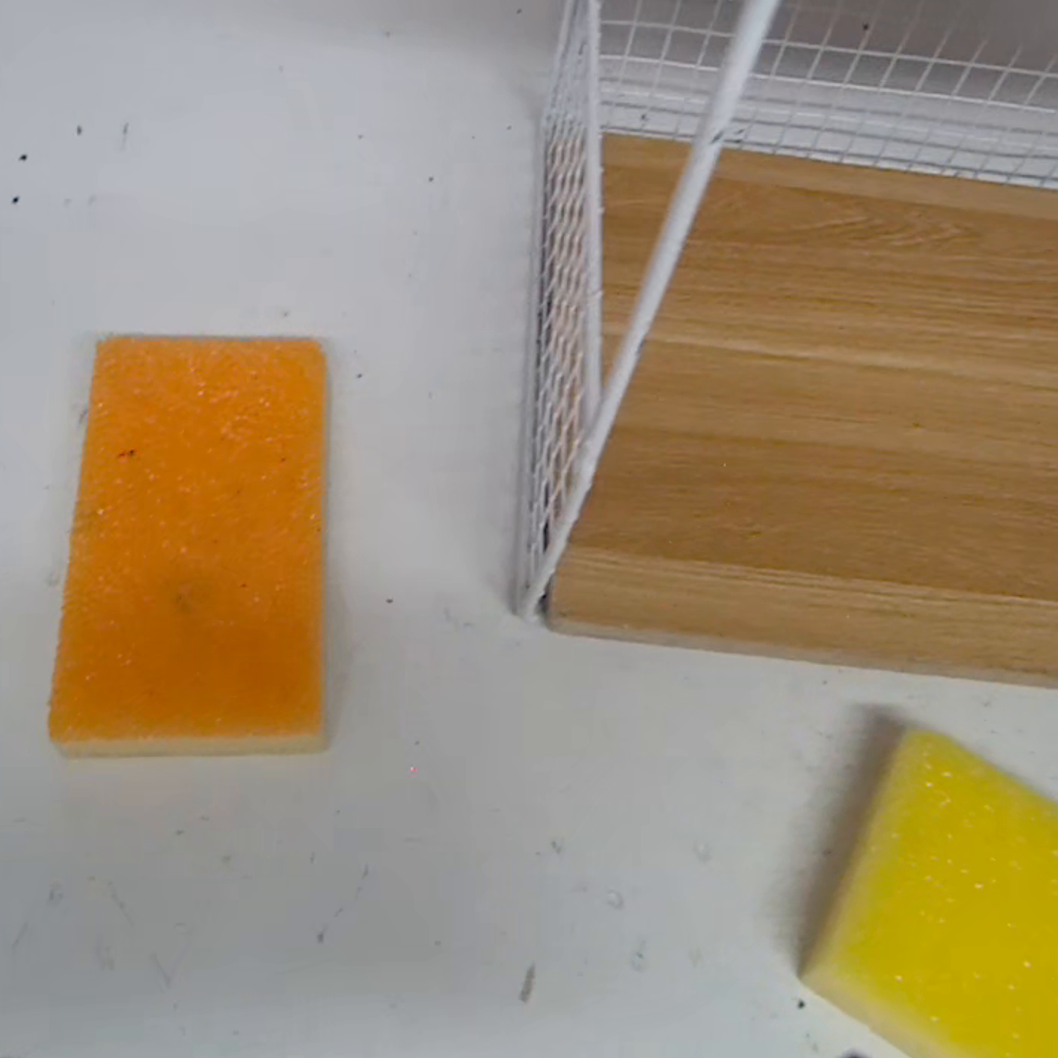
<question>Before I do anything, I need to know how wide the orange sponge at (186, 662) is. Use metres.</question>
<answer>Around 0.067 metres</answer>
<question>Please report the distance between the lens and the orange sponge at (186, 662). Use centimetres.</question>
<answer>Around 25.6 centimetres</answer>
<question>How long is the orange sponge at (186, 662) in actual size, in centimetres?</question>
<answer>Around 11.6 centimetres</answer>
